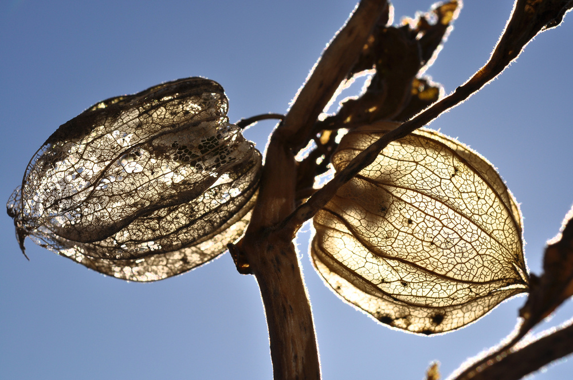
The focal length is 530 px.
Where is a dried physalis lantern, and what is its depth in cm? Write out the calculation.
Pixel: (141, 182)
Opposite edges: (14, 222), (255, 150)
Apparent size = √((255 - 14)² + (222 - 150)²) = 252 px
Real size ≈ 3.7 cm
Depth = focal length · real size / apparent size = 530 · 3.7 / 252 = 7.8 cm
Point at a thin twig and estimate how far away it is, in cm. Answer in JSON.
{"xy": [258, 118], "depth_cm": 9.2}
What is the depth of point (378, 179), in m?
0.078
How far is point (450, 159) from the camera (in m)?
0.078
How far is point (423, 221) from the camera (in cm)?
7.7
